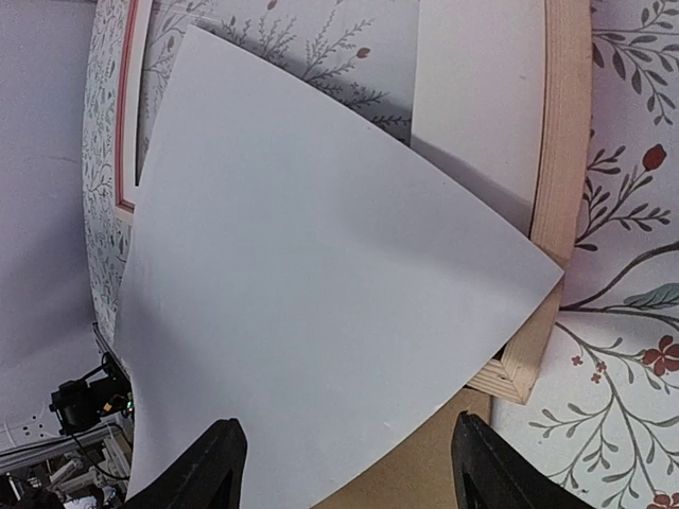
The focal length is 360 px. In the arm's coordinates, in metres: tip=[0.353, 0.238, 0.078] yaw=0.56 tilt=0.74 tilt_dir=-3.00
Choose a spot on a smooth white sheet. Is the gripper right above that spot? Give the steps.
Smooth white sheet: pixel (319, 286)
Spot straight below the gripper: (428, 371)
Gap right in the image ≈ -0.058 m
Gap up in the image ≈ 0.024 m
Image right, in the arm's axes = (cos(yaw), sin(yaw)) = (cos(0.56), sin(0.56)) = (0.847, 0.531)
Image up, in the arm's axes = (-sin(yaw), cos(yaw)) = (-0.531, 0.847)
Move = gap right · image right + gap up · image up = -0.058 · (0.847, 0.531) + 0.024 · (-0.531, 0.847) = (-0.062, -0.010) m
Target = tip + move = (0.353, 0.238) + (-0.062, -0.010) = (0.291, 0.228) m
Length of the move = √((-0.062)² + (-0.010)²) = 0.063 m
Lined up (within 0.02 m)? 0.063 ≥ 0.02, so no
